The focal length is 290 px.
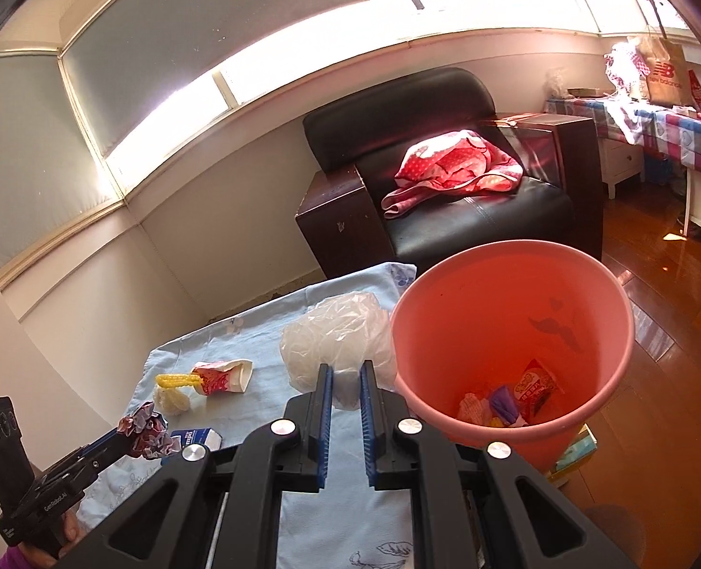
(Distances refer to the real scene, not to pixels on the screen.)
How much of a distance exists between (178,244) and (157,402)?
49.61 inches

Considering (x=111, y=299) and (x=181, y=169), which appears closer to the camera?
(x=111, y=299)

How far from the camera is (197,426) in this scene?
0.311 meters

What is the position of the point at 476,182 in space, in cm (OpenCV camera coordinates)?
(37.6, -30.7, 77.7)

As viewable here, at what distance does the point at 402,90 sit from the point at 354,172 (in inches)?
20.38

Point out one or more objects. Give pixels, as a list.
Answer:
- brown paper shopping bag (665,73)

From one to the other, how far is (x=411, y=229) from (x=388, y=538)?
74.0 centimetres

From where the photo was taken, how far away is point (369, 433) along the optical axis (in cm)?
7.3

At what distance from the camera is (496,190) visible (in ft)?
2.490

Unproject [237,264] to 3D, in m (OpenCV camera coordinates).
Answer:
(-0.599, -0.109, 1.467)

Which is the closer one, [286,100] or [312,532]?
[312,532]

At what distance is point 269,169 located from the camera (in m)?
1.239

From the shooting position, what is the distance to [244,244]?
1414mm

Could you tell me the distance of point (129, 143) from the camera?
3.635 feet

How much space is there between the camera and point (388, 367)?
4.82 inches

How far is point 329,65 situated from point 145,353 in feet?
4.949

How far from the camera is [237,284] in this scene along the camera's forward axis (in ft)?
5.016

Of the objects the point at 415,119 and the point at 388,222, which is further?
the point at 415,119
